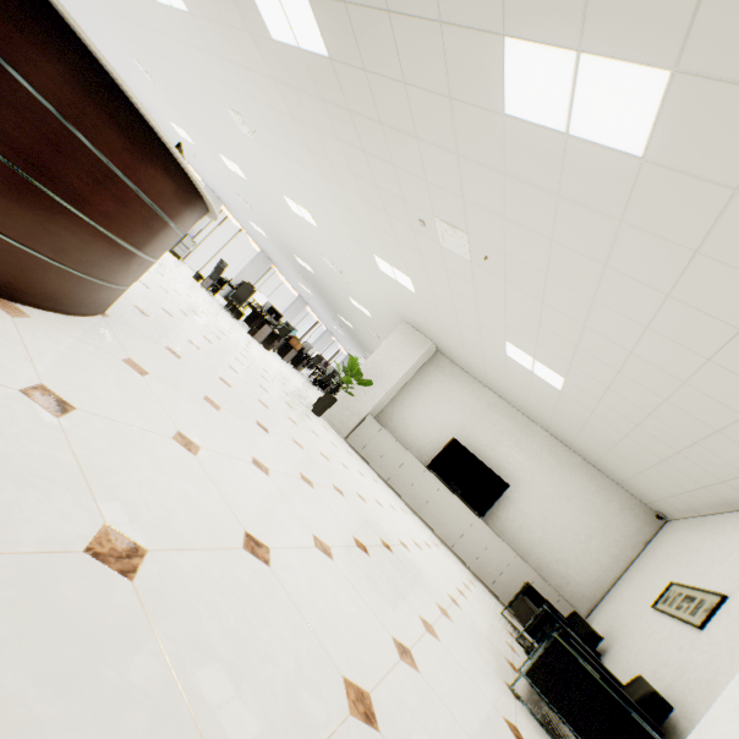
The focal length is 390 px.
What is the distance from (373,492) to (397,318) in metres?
5.06

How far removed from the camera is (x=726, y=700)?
2.62 m

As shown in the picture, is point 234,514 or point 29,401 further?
point 234,514

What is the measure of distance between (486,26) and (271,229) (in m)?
11.8

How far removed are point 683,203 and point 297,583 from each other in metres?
3.02

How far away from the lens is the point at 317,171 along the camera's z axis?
6207mm

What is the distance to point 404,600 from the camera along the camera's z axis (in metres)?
2.86

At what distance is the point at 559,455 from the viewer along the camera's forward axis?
24.9 feet

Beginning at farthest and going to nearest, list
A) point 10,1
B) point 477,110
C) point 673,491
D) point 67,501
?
point 673,491, point 477,110, point 10,1, point 67,501

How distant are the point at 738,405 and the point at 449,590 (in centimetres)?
328

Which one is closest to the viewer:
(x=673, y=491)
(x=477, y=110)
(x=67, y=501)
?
(x=67, y=501)

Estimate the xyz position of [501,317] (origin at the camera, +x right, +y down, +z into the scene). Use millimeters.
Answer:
(1808, -709, 5346)

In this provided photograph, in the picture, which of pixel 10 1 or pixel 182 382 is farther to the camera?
pixel 182 382

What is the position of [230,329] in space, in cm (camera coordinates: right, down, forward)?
(-327, -93, 934)

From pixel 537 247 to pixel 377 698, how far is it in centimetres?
356

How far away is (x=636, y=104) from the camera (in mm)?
2099

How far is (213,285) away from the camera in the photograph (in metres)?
14.1

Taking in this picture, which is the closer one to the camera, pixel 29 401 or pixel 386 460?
pixel 29 401

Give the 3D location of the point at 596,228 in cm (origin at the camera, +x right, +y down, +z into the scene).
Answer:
(171, -106, 294)

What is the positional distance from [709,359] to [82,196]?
4.33 m

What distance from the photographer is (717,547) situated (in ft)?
14.3

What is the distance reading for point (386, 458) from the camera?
8138 millimetres

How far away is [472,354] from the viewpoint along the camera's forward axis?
24.6ft
